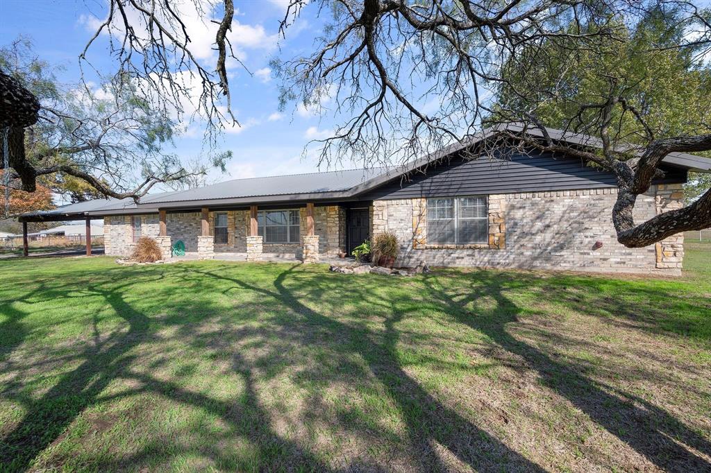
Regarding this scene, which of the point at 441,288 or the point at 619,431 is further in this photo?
the point at 441,288

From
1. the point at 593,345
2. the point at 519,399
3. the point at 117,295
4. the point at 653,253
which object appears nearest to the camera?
the point at 519,399

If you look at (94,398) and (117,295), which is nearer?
(94,398)

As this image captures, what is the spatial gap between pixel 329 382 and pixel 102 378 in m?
2.38

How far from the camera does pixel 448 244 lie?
11.2 m

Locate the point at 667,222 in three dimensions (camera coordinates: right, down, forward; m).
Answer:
(2.58, -0.11, 2.65)

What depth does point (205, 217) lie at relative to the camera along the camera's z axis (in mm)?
14586

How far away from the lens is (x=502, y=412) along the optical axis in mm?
2750

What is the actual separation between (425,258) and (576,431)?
8.99 metres

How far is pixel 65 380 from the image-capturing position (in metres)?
3.33

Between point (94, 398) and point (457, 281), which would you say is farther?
point (457, 281)

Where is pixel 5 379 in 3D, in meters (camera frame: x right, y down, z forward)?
(-3.70, 1.51, 3.39)

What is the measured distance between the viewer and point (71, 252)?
2153cm

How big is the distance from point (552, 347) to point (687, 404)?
4.59ft

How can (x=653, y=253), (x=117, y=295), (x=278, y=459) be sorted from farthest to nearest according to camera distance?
(x=653, y=253)
(x=117, y=295)
(x=278, y=459)

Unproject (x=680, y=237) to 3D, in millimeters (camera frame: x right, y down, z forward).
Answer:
(8804, 28, 8703)

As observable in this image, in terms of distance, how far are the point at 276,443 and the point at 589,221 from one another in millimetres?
10641

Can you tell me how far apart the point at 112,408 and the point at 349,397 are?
2072 millimetres

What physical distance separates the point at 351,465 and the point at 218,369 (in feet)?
6.69

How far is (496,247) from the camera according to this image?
34.7 ft

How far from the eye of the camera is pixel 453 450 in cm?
229

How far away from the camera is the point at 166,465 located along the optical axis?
2.14m

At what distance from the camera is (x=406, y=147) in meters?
6.40
